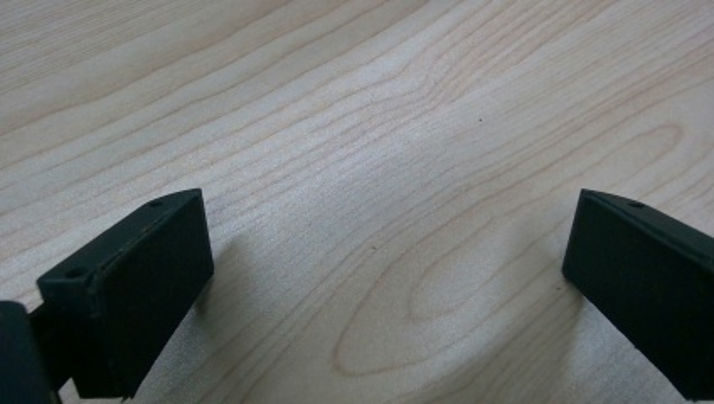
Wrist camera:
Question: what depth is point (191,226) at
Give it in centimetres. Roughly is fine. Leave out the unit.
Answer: 9

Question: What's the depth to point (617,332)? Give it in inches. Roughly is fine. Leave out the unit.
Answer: 5

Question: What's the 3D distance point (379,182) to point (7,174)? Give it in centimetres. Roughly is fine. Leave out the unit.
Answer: 15

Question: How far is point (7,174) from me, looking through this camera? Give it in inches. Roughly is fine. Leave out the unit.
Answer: 6

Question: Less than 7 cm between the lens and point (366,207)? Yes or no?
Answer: no

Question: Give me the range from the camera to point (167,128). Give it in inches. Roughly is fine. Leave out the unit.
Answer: 6

